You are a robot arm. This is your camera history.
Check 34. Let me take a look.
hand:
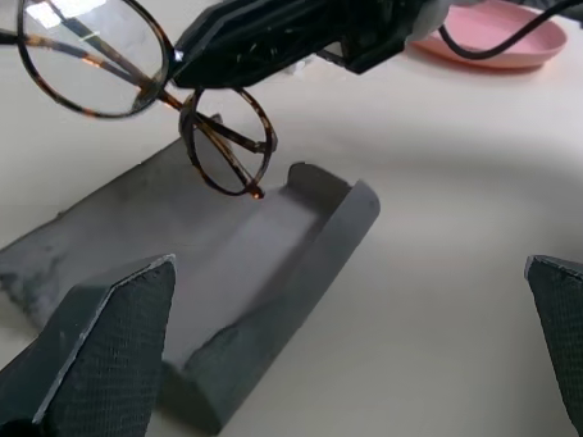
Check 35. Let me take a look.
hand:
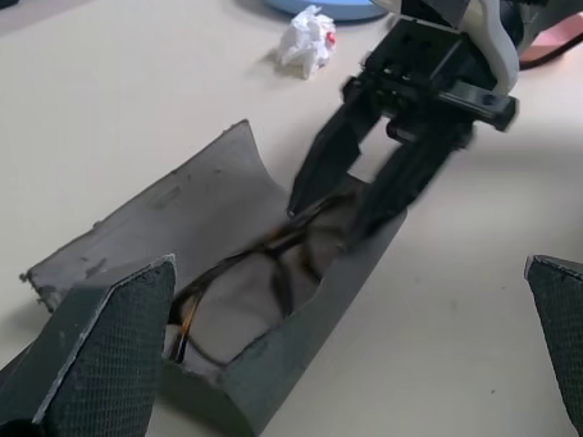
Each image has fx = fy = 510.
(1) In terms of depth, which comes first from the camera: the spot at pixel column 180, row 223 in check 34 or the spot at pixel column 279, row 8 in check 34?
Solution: The spot at pixel column 279, row 8 in check 34 is the nearer one.
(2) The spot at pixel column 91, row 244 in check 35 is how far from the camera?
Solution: Approximately 23.4 cm.
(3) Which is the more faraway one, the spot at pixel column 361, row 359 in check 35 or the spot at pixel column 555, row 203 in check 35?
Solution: I'd go with the spot at pixel column 555, row 203 in check 35.
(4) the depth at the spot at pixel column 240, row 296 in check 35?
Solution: I'd say 24.2 cm.
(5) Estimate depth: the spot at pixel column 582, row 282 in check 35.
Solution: 8.1 cm from the camera.
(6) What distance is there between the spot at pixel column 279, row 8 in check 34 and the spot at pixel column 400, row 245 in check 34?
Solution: Around 14.3 cm.
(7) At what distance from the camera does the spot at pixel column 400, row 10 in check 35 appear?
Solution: It's 21.5 cm away.
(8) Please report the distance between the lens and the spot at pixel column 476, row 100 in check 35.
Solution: About 21.8 cm from the camera.
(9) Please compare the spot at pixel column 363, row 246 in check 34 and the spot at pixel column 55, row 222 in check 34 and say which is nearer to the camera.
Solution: That's the spot at pixel column 55, row 222 in check 34.
